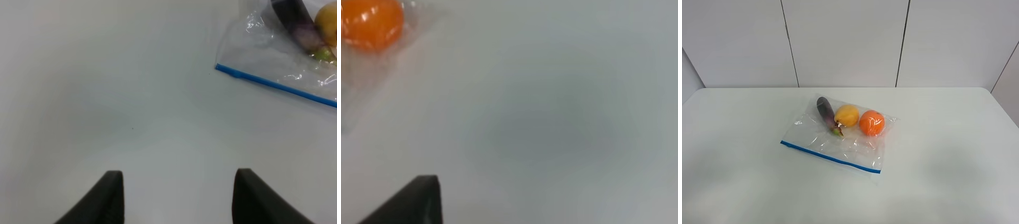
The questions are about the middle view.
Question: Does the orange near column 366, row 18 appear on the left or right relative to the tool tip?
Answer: left

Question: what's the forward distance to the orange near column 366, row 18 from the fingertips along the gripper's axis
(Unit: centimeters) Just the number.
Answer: 37.3

